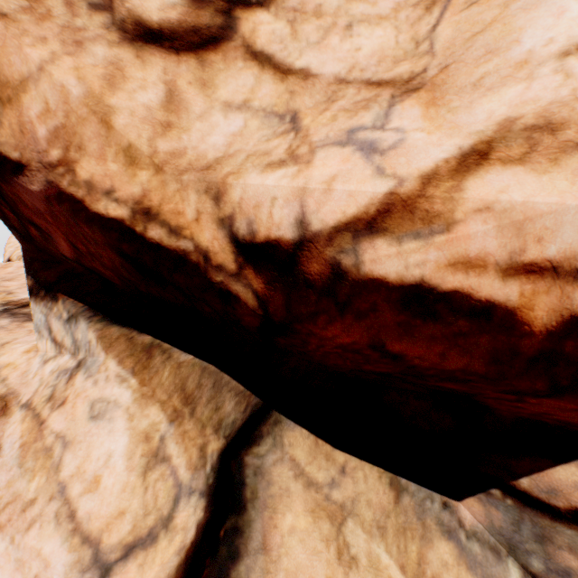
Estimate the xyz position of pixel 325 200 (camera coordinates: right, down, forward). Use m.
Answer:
(0.32, -0.78, 2.54)

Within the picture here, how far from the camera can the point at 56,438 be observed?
340cm

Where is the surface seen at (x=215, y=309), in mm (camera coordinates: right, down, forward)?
(-924, 255, 3629)

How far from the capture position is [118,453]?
10.5 ft

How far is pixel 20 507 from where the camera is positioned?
9.95 feet

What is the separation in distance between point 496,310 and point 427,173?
47.7 inches

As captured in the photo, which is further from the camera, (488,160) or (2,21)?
(2,21)

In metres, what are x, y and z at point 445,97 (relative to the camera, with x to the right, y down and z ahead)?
(1.52, -1.85, 2.80)

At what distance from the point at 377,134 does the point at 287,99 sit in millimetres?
1222

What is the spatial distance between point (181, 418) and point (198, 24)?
15.8 ft

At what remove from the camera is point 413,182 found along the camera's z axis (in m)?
2.30

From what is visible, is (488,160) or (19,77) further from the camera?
(19,77)

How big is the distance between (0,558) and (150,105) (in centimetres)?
494

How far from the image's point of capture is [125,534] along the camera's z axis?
9.11 feet

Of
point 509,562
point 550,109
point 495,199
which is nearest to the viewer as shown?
point 495,199

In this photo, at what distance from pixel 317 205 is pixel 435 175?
96 cm

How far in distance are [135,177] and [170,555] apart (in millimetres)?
3908

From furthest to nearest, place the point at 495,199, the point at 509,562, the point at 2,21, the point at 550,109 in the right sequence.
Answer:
the point at 509,562
the point at 2,21
the point at 550,109
the point at 495,199

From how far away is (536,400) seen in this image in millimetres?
2639

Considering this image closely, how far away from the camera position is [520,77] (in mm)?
2477

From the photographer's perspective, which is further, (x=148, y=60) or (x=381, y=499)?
(x=381, y=499)

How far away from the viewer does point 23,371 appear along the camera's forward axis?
4254mm

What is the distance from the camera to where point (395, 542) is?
11.4 feet
